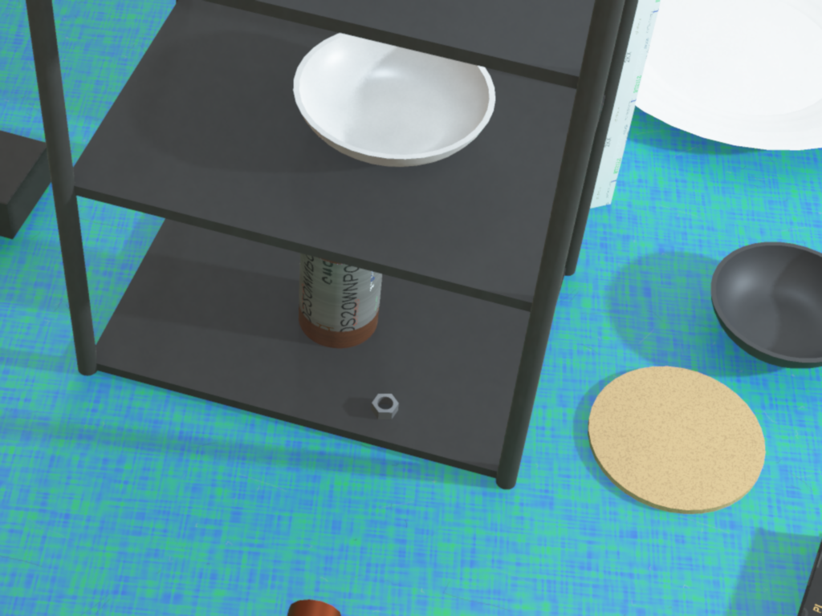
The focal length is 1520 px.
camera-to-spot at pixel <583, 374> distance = 875 millimeters
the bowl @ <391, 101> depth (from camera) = 794 millimeters
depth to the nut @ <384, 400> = 839 millimeters
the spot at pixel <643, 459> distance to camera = 833 millimeters
